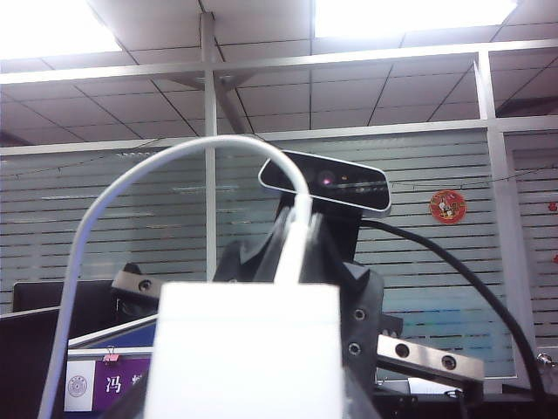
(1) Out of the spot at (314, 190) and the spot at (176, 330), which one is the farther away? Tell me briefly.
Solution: The more distant is the spot at (314, 190).
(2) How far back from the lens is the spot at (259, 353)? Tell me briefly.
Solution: About 8.2cm from the camera.
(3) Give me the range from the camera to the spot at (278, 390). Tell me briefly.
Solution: Approximately 7.9cm.
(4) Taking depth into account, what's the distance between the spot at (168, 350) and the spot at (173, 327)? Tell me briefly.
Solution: They're about 0.4cm apart.
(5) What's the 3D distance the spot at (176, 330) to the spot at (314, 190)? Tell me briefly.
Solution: About 13.3cm.
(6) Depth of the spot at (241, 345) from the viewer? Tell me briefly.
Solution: The spot at (241, 345) sits about 8.2cm away.
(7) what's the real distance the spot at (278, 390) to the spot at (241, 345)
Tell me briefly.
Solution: It's about 1.2cm.
